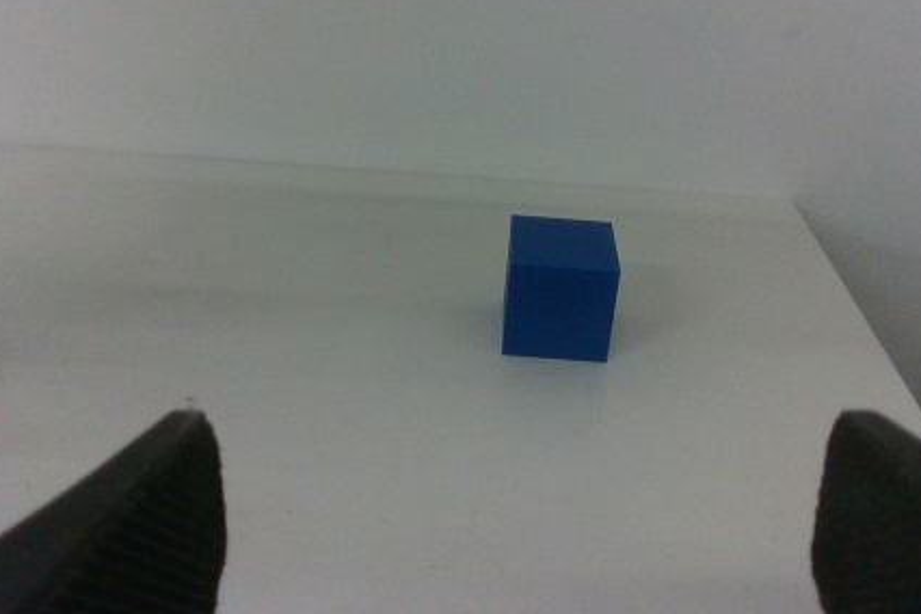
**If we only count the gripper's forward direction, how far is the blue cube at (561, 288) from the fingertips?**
30.4 centimetres

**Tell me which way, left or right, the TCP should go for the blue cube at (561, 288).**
right

